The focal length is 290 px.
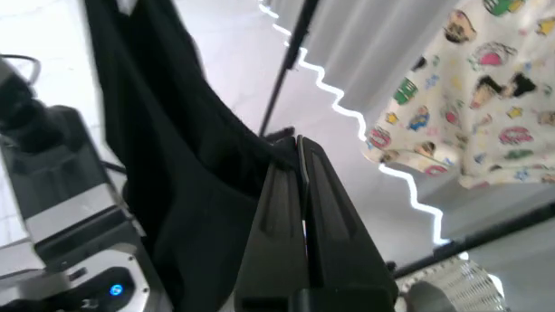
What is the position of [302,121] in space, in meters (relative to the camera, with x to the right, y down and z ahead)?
(0.124, -0.174, 1.479)

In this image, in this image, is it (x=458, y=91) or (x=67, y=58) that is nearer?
(x=458, y=91)

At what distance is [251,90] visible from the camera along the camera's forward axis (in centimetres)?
149.7

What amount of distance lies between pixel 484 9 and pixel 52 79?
1501 mm

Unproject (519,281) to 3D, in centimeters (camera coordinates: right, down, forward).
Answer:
(93.0, 48.5, 114.3)

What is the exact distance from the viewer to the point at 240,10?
1.85 meters

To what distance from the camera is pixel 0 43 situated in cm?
126.1

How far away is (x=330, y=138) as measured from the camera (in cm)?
146.2

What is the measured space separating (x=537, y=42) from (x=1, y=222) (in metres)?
1.51

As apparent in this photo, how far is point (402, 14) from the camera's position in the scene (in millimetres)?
1208

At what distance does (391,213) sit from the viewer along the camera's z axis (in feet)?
4.33

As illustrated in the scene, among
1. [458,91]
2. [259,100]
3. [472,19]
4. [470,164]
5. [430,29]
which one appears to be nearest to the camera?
[472,19]

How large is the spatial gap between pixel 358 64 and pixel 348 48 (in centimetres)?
9.8

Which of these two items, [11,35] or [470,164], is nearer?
[470,164]

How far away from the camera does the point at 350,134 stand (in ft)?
4.98

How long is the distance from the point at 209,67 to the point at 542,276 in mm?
1640

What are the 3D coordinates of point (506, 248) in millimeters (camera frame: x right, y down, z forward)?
(869, 351, 1126)

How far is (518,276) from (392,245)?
0.46 meters

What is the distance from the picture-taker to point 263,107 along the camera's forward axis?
1457mm

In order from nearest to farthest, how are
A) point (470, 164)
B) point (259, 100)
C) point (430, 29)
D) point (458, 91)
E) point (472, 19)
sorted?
1. point (472, 19)
2. point (458, 91)
3. point (470, 164)
4. point (430, 29)
5. point (259, 100)

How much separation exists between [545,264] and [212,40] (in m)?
1.76

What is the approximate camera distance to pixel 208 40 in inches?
63.73

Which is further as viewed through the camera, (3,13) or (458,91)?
(3,13)
